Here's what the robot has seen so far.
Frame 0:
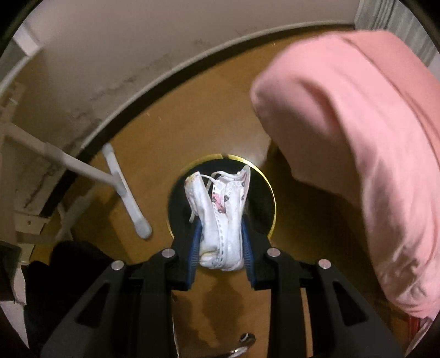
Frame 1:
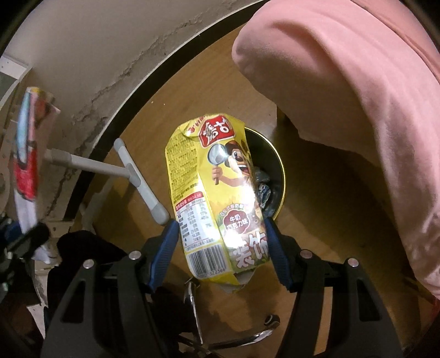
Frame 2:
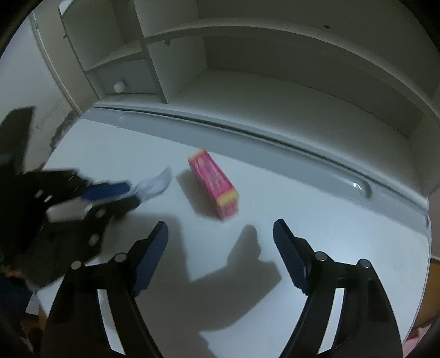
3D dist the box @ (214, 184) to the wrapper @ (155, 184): 7.9 cm.
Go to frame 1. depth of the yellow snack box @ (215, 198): 11.2 cm.
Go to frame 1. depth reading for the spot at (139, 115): 73.3 cm.
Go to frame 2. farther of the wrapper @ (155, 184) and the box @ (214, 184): The wrapper.
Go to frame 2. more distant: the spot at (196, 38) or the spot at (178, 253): The spot at (196, 38).
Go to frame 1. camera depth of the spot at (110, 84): 52.3 cm.
